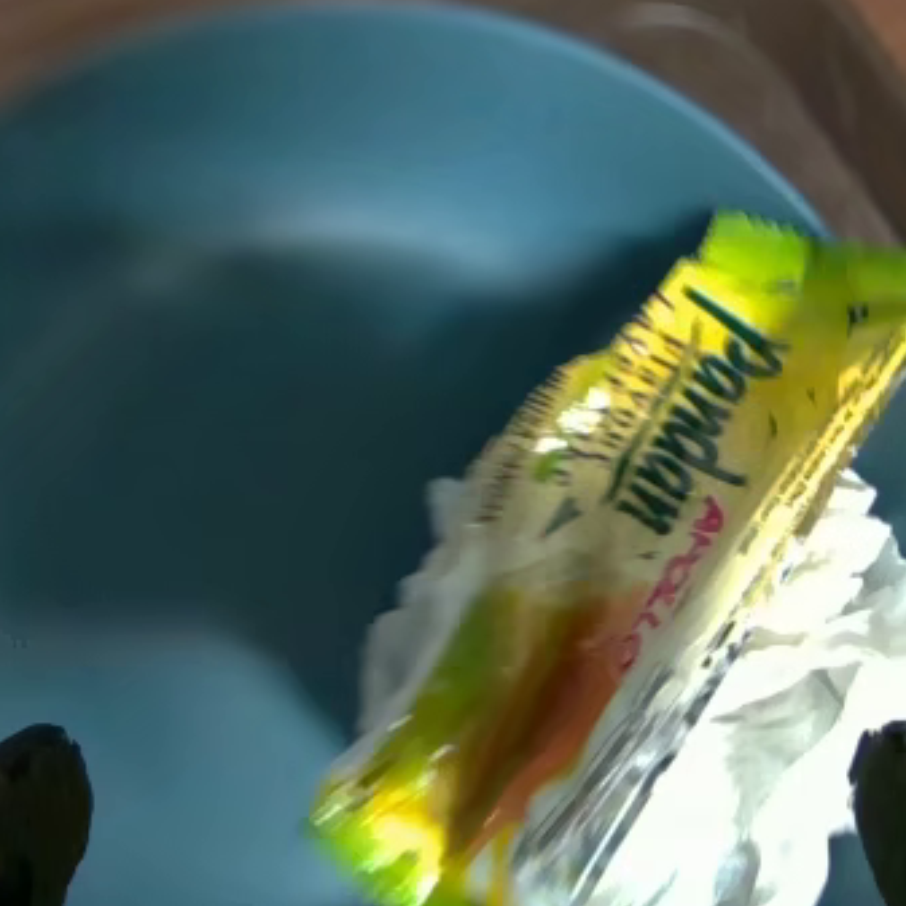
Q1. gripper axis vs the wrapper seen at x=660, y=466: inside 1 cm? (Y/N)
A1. N

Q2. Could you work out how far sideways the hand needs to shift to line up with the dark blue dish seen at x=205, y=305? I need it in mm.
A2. left: 53 mm

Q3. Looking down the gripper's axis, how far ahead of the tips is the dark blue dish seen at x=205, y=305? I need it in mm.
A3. 105 mm

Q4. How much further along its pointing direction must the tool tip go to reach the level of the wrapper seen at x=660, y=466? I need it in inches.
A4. 2.2 in

